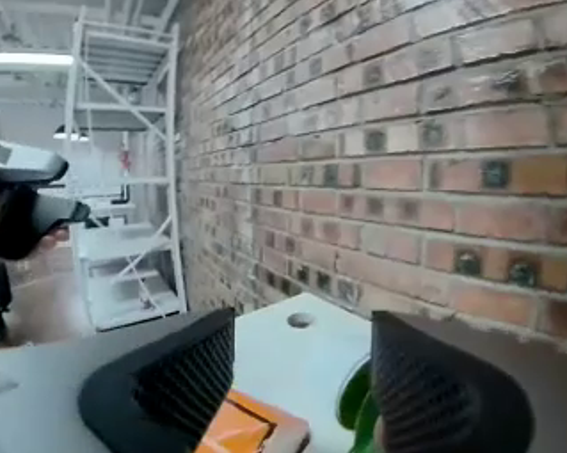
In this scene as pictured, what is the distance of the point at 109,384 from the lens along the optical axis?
49 millimetres

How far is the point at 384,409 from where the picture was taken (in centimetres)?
8.4

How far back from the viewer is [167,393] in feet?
0.21

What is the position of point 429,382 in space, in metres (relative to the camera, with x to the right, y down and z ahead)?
(0.036, 0.042, 0.061)

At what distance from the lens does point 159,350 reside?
6.3cm

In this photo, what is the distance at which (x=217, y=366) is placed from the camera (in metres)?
0.09

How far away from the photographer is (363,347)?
1.402 ft

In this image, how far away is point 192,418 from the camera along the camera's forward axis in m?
0.07

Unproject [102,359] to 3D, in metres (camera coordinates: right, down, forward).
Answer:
(-0.041, 0.031, 0.054)

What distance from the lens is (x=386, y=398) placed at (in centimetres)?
8.2
